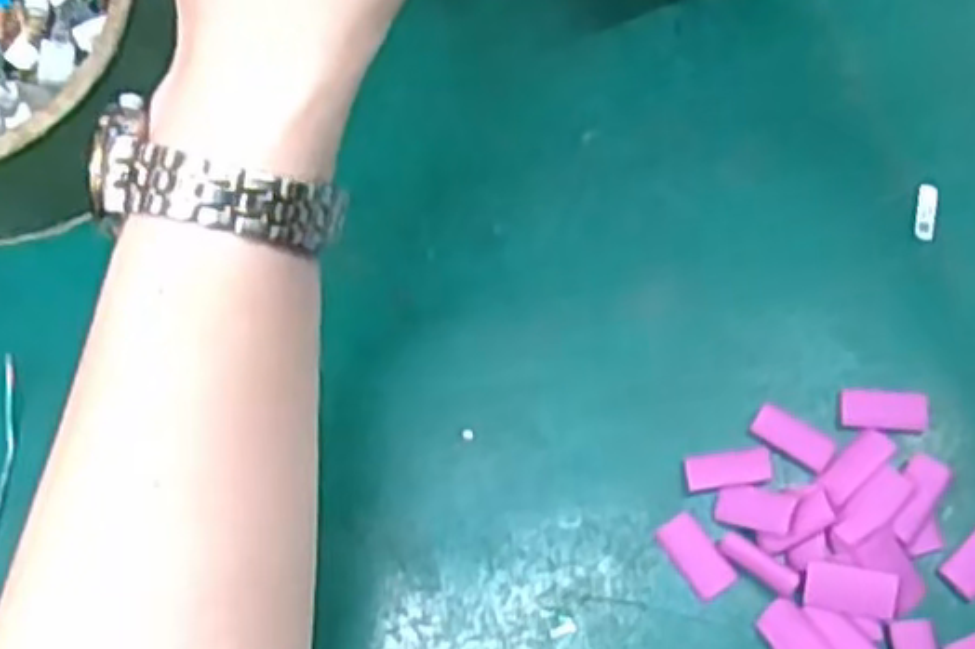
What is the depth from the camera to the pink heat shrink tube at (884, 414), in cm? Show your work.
Opposite edges: (838, 407), (929, 415)
True size across the view ≈ 2.7 cm
Size in pixels = sqrt((929 - 838)^2 + (415 - 407)^2) = 91 px
Focal length ≈ 1140 px
Depth = focal length * true size / size in pixels = 1140 * 2.7 / 91 = 33.8 cm
